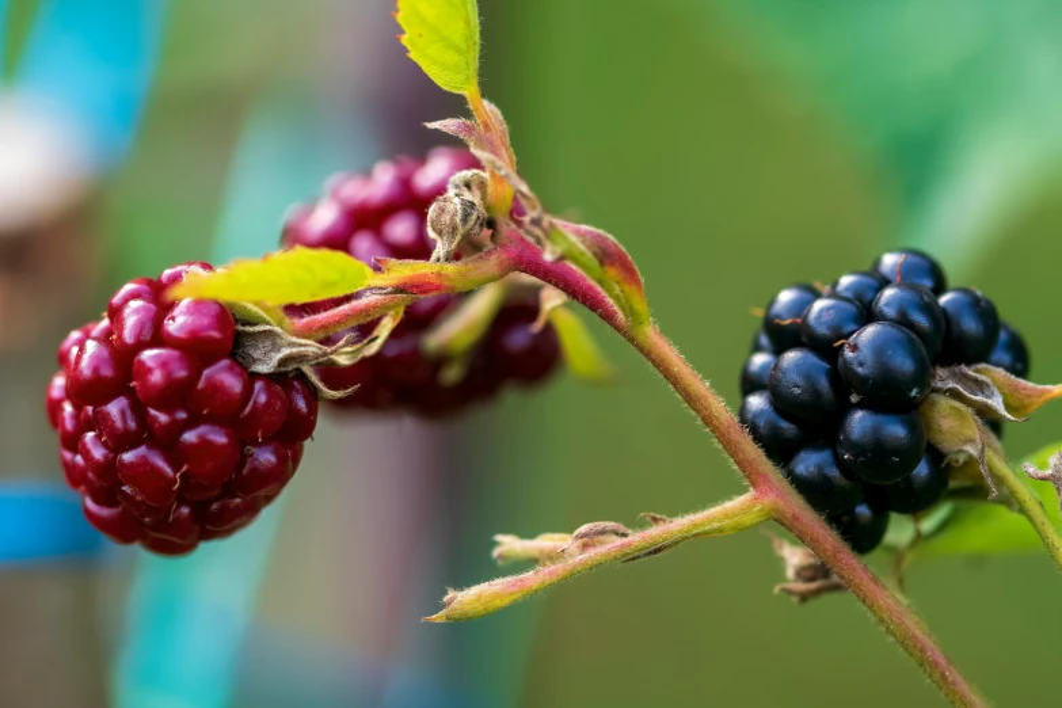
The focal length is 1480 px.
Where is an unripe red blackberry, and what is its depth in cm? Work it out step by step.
Pixel: (172, 421)
Edge pixels: (105, 315), (243, 526)
Apparent span = √((243 - 105)² + (526 - 315)²) = 252 px
True span ≈ 1.8 cm
Depth = focal length · true span / apparent span = 1480 · 1.8 / 252 = 10.6 cm
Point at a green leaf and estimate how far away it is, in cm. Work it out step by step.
Pixel: (281, 280)
Edge pixels: (170, 290), (370, 269)
Apparent span = √((370 - 170)² + (290 - 269)²) = 201 px
True span ≈ 1.3 cm
Depth = focal length · true span / apparent span = 1480 · 1.3 / 201 = 9.6 cm
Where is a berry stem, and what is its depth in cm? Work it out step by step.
Pixel: (764, 478)
Edge pixels: (524, 242), (979, 705)
Apparent span = √((979 - 524)² + (705 - 242)²) = 649 px
True span ≈ 4.4 cm
Depth = focal length · true span / apparent span = 1480 · 4.4 / 649 = 10.0 cm
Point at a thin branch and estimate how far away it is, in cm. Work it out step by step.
Pixel: (604, 555)
Edge pixels: (425, 617), (767, 501)
Apparent span = √((767 - 425)² + (617 - 501)²) = 361 px
True span ≈ 2.4 cm
Depth = focal length · true span / apparent span = 1480 · 2.4 / 361 = 9.8 cm
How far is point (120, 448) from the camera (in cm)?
10.4
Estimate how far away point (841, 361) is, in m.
0.10
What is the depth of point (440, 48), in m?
0.10
